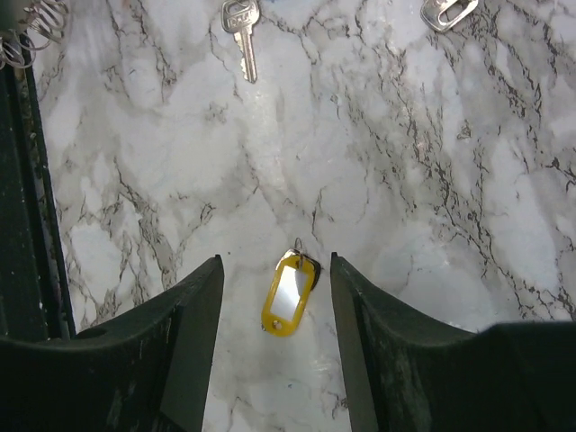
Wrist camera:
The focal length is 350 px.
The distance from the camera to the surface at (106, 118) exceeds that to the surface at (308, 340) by 3.8 cm.
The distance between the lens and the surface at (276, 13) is 20.4 cm.
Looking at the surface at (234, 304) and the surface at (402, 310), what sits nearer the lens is the surface at (402, 310).
